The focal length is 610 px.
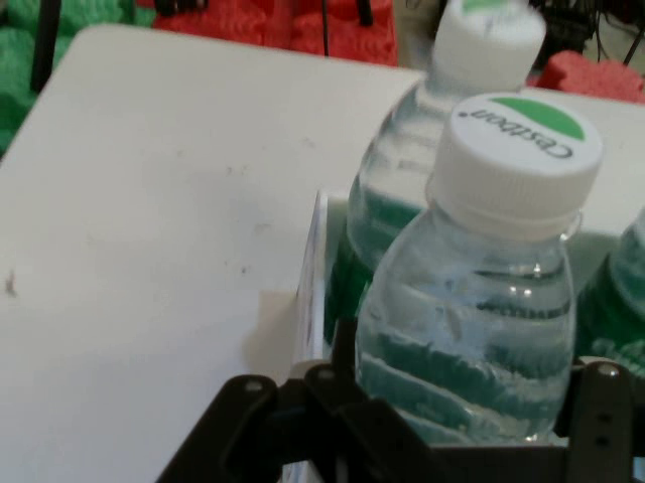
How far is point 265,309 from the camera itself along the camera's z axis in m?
0.34

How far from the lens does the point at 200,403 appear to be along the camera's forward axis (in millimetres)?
291

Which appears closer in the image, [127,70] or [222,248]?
[222,248]

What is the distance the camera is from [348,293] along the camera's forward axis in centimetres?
25.2

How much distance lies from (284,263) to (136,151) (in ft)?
0.45

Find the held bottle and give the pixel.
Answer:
[475, 313]

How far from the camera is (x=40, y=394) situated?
11.11 inches

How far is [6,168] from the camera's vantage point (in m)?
0.38

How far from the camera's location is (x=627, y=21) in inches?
81.56

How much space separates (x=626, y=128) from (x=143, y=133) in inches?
15.92

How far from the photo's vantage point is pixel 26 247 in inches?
13.41

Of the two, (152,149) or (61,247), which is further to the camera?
(152,149)

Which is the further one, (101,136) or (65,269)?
(101,136)

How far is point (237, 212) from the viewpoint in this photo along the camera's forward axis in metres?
0.39

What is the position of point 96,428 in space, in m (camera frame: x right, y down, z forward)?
(-0.101, 0.084, 0.275)

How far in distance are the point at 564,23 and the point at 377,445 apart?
1.84 metres

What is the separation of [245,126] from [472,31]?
29.2cm

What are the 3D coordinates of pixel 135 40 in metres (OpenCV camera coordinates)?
(-0.155, -0.166, 0.508)
